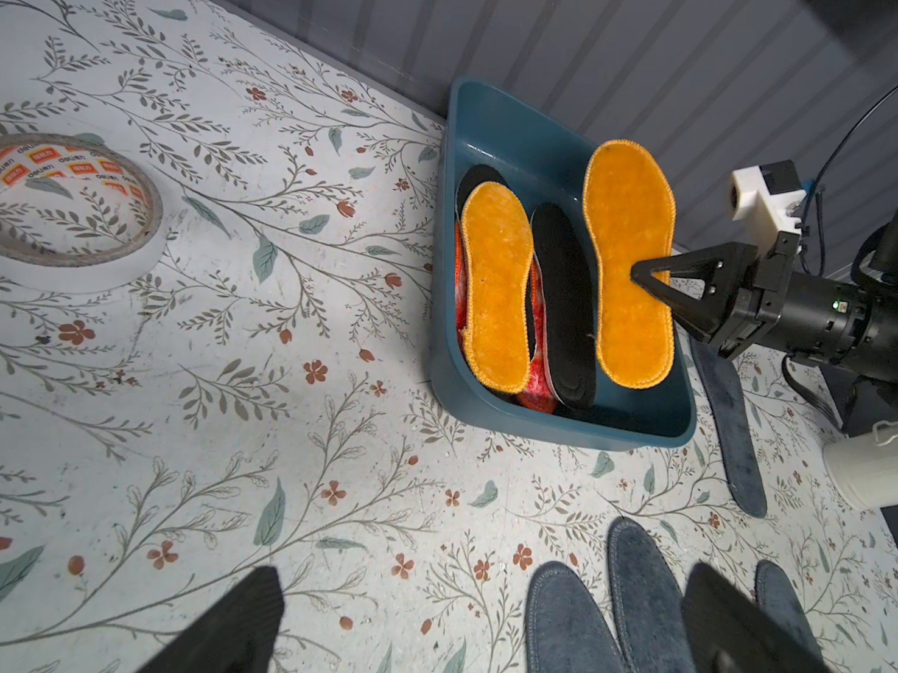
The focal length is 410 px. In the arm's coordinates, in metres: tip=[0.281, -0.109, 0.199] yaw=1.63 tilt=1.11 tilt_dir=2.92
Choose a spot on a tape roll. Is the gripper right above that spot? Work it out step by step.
Tape roll: at (56, 208)
Where the gripper would land: (328, 613)
Gap right in the image ≈ -0.200 m
Gap up in the image ≈ 0.198 m
Image right, in the arm's axes = (cos(yaw), sin(yaw)) = (cos(1.63), sin(1.63)) = (-0.059, 0.998)
Image up, in the arm's axes = (-sin(yaw), cos(yaw)) = (-0.998, -0.059)
Move = gap right × image right + gap up × image up = -0.200 × (-0.059, 0.998) + 0.198 × (-0.998, -0.059) = (-0.186, -0.211) m
Goal = tip + move = (0.281, -0.109) + (-0.186, -0.211) = (0.095, -0.320) m
Length of the move = √((-0.186)² + (-0.211)²) = 0.281 m
Lined up (within 0.02 m)? 0.281 ≥ 0.02, so no
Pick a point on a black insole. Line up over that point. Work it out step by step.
Black insole: at (568, 294)
Where the gripper would land: (328, 613)
Gap right in the image ≈ 0.178 m
Gap up in the image ≈ 0.259 m
Image right, in the arm's axes = (cos(yaw), sin(yaw)) = (cos(1.63), sin(1.63)) = (-0.059, 0.998)
Image up, in the arm's axes = (-sin(yaw), cos(yaw)) = (-0.998, -0.059)
Move = gap right × image right + gap up × image up = 0.178 × (-0.059, 0.998) + 0.259 × (-0.998, -0.059) = (-0.269, 0.162) m
Goal = tip + move = (0.281, -0.109) + (-0.269, 0.162) = (0.012, 0.053) m
Length of the move = √((-0.269)² + 0.162²) = 0.314 m
Lined up already (within 0.02 m)? 0.314 ≥ 0.02, so no
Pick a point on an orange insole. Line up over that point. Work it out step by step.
Orange insole: at (629, 203)
Where the gripper would land: (328, 613)
Gap right in the image ≈ 0.185 m
Gap up in the image ≈ 0.299 m
Image right, in the arm's axes = (cos(yaw), sin(yaw)) = (cos(1.63), sin(1.63)) = (-0.059, 0.998)
Image up, in the arm's axes = (-sin(yaw), cos(yaw)) = (-0.998, -0.059)
Move = gap right × image right + gap up × image up = 0.185 × (-0.059, 0.998) + 0.299 × (-0.998, -0.059) = (-0.309, 0.167) m
Goal = tip + move = (0.281, -0.109) + (-0.309, 0.167) = (-0.028, 0.058) m
Length of the move = √((-0.309)² + 0.167²) = 0.351 m
Lined up already (within 0.02 m)? 0.351 ≥ 0.02, so no
